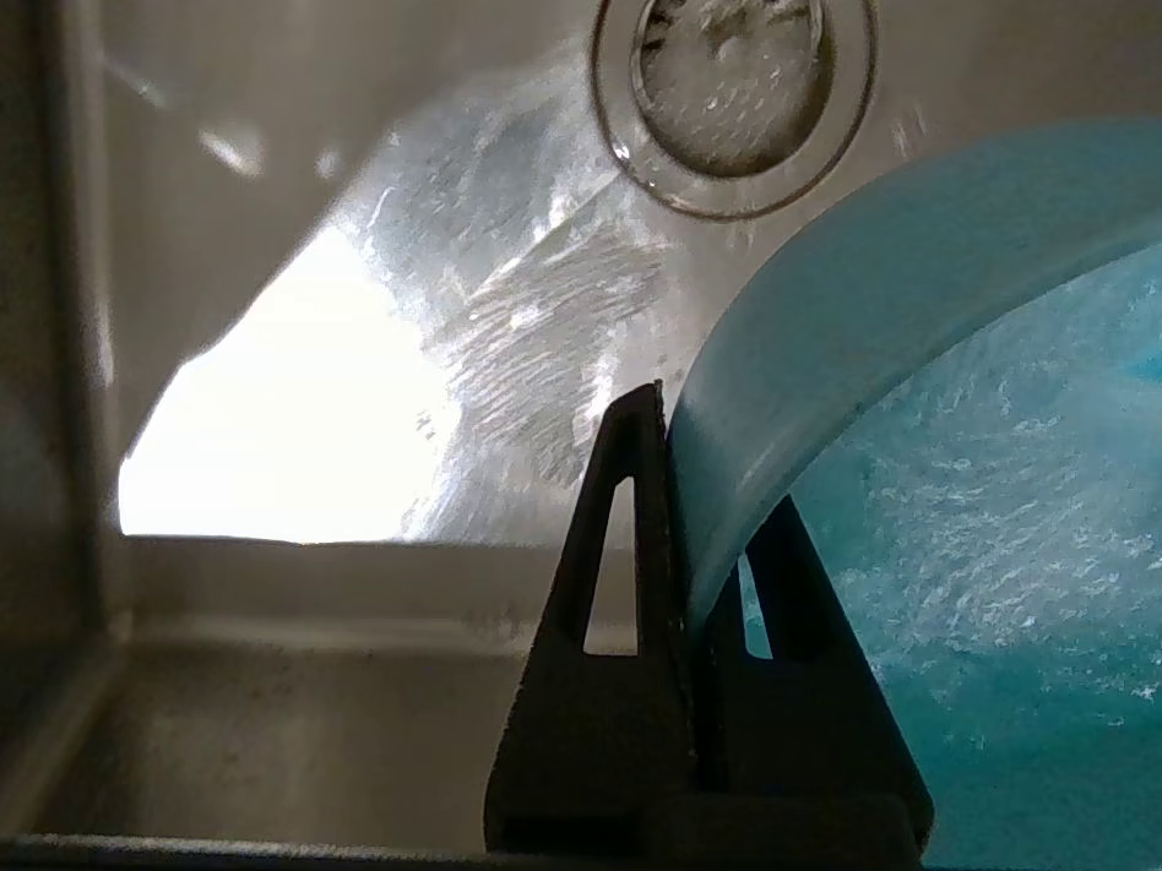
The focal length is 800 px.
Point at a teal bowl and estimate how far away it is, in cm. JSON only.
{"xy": [1032, 369], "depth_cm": 13.0}
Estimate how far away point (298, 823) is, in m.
0.280
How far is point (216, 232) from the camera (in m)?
0.287
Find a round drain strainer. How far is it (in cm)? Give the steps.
Pixel: (732, 77)
Edge pixels: (598, 109), (862, 109)
Span in pixels = 862 − 598 = 264 px
Real span ≈ 10.7 cm
Depth = focal length × real span / span in pixels = 800 × 10.7 / 264 = 32.4 cm
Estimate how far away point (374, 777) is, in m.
0.301
